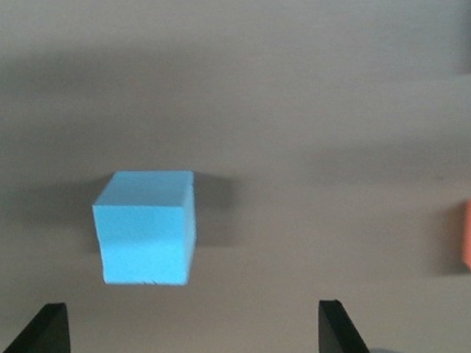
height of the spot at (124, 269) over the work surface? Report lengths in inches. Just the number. 2.7
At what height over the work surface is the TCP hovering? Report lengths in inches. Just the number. 6.5
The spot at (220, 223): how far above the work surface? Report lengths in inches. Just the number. 0.0
